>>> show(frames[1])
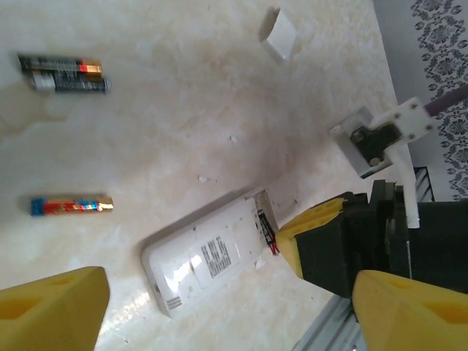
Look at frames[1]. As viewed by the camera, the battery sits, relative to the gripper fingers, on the left.
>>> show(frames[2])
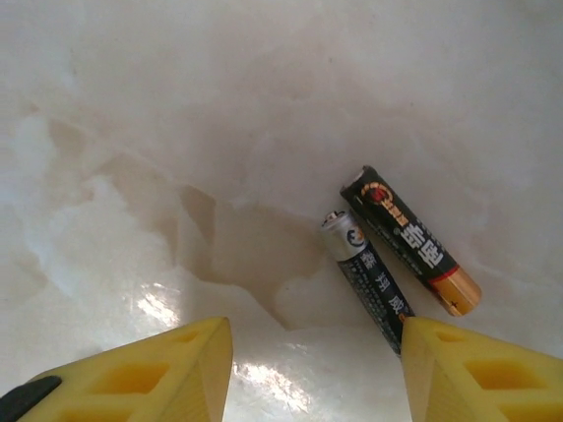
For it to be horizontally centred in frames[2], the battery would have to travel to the left.
